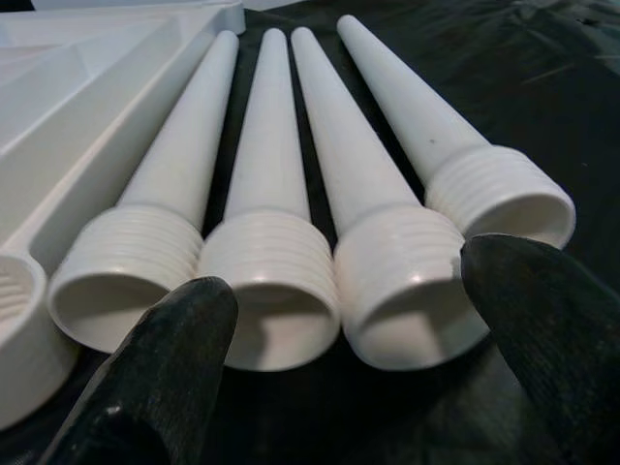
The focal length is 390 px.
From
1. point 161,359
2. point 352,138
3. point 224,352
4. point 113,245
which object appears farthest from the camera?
point 352,138

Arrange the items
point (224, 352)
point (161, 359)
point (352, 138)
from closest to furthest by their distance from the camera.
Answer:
point (161, 359) → point (224, 352) → point (352, 138)

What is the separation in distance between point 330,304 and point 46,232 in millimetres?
107

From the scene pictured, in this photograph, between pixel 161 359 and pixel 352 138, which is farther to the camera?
pixel 352 138

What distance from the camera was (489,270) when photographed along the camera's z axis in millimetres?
88

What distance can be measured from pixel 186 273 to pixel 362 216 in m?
0.062

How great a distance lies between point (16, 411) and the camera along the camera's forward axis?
0.115 metres

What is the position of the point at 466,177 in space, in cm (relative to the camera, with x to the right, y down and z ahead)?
(5.7, -1.8, 14.5)

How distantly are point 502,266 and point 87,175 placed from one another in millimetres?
161

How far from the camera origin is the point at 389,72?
0.254m

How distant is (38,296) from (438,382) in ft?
0.416

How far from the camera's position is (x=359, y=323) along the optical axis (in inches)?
4.40

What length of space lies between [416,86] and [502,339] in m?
0.177

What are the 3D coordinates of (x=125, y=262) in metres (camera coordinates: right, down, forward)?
(-0.055, 0.011, 0.117)

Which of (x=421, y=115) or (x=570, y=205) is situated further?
(x=421, y=115)

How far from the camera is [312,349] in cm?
12.5

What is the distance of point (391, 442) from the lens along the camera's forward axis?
0.115 m

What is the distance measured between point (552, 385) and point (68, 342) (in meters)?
0.134

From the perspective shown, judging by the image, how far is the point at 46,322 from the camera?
0.387ft

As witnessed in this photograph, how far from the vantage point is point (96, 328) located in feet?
0.403

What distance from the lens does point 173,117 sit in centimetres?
20.6

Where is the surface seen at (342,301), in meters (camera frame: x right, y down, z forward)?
(0.010, 0.023, 0.120)
